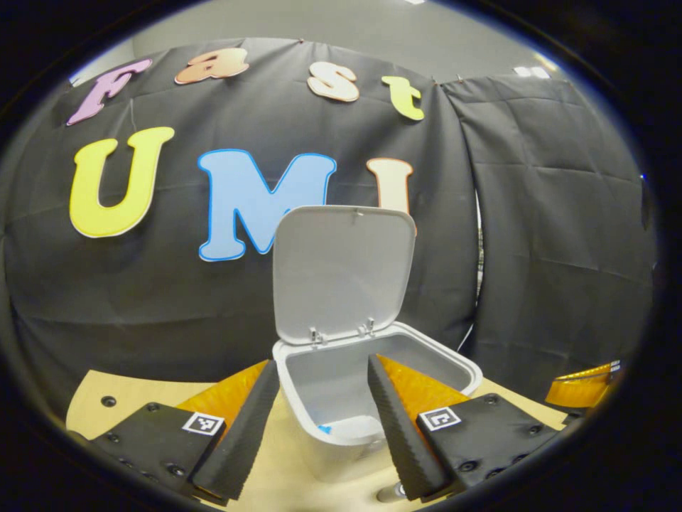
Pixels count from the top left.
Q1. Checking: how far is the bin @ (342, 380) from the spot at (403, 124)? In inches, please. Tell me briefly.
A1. Straight-line distance, the bin @ (342, 380) to the spot at (403, 124): 29.3 inches.

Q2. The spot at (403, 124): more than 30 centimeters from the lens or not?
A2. yes

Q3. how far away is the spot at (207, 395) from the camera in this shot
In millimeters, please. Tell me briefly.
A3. Looking through the camera, the spot at (207, 395) is about 79 millimeters away.

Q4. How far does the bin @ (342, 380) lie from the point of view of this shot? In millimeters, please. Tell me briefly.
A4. The bin @ (342, 380) is at a depth of 339 millimeters.

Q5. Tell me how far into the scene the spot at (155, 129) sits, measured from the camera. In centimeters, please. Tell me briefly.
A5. The z-distance from the camera to the spot at (155, 129) is 36.7 centimeters.

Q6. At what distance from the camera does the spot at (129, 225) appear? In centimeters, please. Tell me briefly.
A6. Looking through the camera, the spot at (129, 225) is about 37.5 centimeters away.

